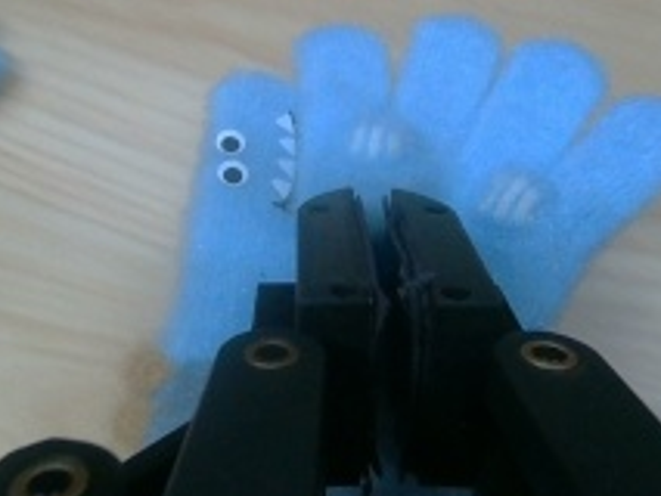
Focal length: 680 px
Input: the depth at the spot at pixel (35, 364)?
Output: Along the camera's viewing axis, the spot at pixel (35, 364) is 15.8 centimetres out.
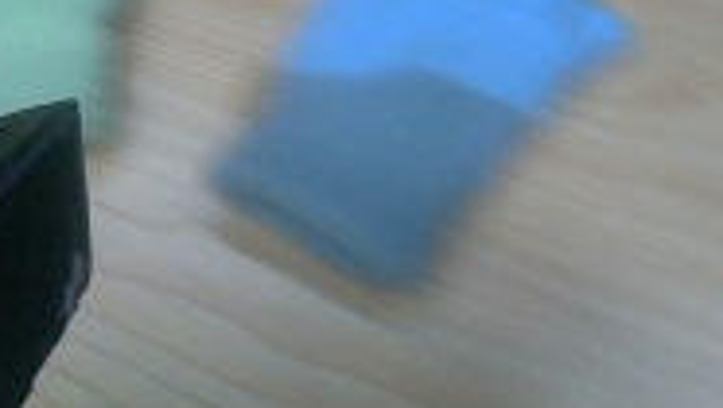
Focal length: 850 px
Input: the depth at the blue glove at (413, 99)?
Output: Along the camera's viewing axis, the blue glove at (413, 99) is 22.2 centimetres out.
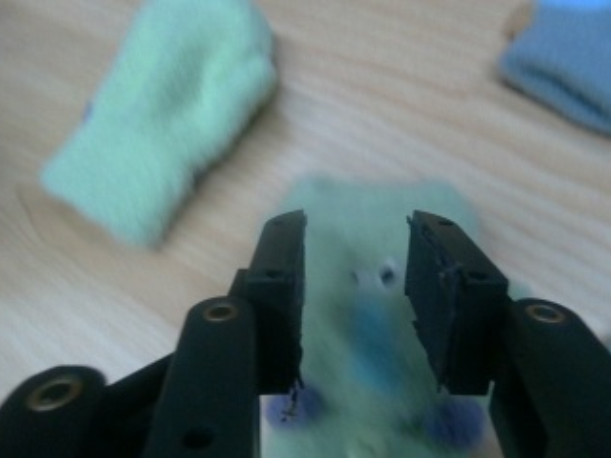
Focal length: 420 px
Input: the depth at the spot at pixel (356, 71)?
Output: Along the camera's viewing axis, the spot at pixel (356, 71) is 18.4 centimetres out.
